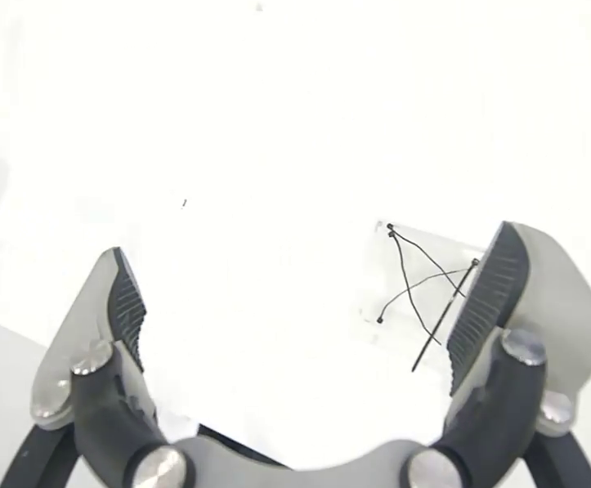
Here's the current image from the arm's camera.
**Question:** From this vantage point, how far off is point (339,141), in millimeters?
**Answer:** It's roughly 315 mm from the lens.

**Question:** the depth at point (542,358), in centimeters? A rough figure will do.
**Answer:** Estimated at 7 cm.

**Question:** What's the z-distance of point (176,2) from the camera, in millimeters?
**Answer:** Approximately 374 mm.

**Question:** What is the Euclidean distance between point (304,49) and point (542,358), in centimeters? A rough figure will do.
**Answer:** My estimate is 32 cm.

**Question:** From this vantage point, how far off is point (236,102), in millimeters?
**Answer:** I'd estimate 352 mm.

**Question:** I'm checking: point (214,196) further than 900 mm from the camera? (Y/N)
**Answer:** N.

